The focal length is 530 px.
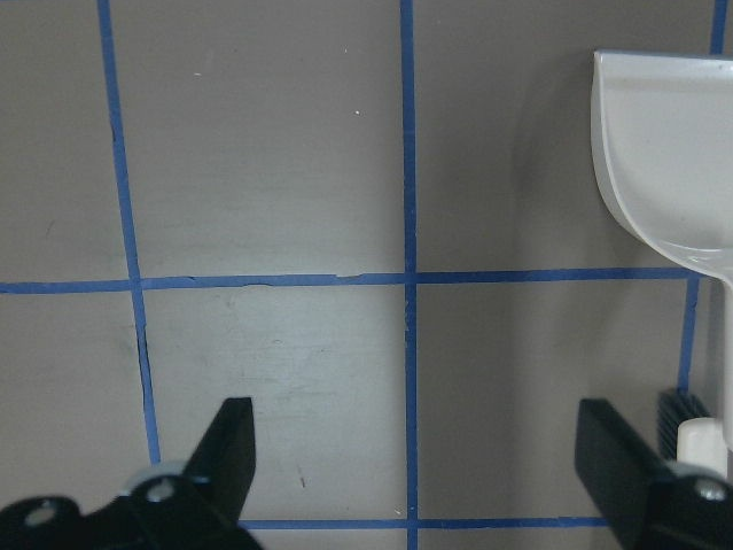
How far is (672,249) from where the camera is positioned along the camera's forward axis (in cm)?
42.6

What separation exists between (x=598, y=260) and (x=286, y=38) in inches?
12.38

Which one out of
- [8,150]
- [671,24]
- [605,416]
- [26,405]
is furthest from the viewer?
[26,405]

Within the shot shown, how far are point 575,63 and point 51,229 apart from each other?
456mm

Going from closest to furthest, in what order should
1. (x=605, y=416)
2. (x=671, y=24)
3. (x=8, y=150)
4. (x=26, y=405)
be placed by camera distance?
(x=605, y=416) → (x=671, y=24) → (x=8, y=150) → (x=26, y=405)

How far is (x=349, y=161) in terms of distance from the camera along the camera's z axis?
43.8 cm

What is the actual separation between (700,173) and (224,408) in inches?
17.31

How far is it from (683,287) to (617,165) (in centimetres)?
12.1

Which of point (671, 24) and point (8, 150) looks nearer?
point (671, 24)

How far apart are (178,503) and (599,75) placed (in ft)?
1.399

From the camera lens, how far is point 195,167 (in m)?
0.444

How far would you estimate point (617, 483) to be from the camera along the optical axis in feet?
0.373

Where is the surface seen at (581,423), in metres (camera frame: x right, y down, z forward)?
(0.055, 0.038, 0.135)

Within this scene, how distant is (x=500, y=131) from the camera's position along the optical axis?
0.430 m

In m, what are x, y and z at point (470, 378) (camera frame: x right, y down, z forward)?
(0.091, 0.090, 0.464)

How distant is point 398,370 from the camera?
1.525ft

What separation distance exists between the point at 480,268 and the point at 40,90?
1.293ft

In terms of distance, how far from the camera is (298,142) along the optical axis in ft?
1.434

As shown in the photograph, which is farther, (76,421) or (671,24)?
(76,421)

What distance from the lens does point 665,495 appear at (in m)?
0.099

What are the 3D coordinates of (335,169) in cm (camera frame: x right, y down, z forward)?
(-2.6, -8.7, 43.9)

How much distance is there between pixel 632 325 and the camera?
0.453 metres
